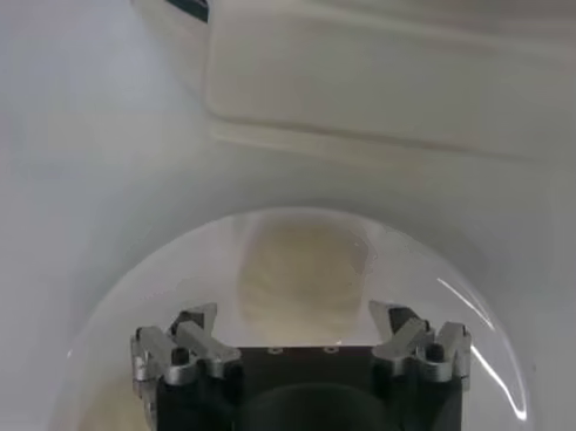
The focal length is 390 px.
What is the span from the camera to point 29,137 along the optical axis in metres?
0.27

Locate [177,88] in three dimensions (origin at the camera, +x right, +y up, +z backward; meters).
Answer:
(-0.078, 0.090, -0.272)

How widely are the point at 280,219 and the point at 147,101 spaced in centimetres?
12.7

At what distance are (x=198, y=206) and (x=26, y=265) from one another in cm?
12.7

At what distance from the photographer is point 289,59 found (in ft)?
0.91

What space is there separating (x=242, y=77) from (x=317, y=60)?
5.5 centimetres

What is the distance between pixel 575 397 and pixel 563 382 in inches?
0.56

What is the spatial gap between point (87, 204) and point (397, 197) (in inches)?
8.63

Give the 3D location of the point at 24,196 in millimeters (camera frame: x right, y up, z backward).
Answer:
(-185, 14, -263)

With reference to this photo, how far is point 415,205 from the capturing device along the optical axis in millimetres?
281

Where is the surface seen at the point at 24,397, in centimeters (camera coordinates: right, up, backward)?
(-18.3, -12.6, -25.7)

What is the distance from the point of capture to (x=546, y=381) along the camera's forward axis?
0.936 feet

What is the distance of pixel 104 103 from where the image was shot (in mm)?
269

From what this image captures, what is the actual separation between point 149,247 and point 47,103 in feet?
0.41

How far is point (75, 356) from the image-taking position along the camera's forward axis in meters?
0.24

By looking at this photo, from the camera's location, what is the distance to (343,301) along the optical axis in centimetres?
26.8

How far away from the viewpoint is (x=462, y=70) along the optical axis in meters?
0.29

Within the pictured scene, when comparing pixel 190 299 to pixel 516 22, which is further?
pixel 516 22

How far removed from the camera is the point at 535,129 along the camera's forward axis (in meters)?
0.29
